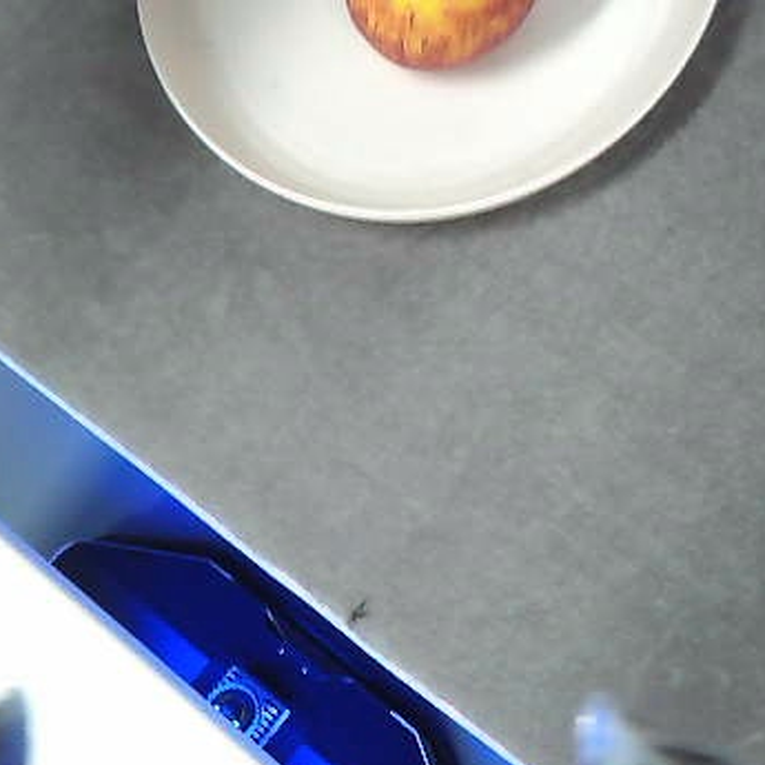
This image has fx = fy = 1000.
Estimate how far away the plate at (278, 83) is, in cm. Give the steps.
Real size ≈ 15.8 cm
Edge pixels: (180, 110), (646, 110)
Apparent size = 646 - 180 = 466 px
Distance = focal length × real size / apparent size = 1000 × 15.8 / 466 = 33.9 cm
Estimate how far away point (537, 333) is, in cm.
33.8
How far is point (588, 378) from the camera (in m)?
0.333
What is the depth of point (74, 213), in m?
0.375
